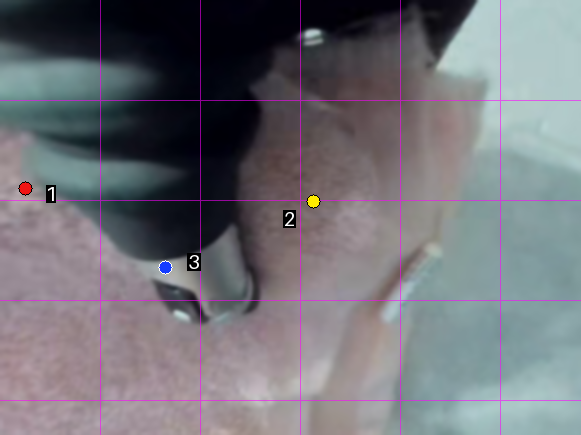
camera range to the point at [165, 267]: 3 inches
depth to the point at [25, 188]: 3 inches
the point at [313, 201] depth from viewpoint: 4 inches
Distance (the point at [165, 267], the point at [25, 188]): 2 inches
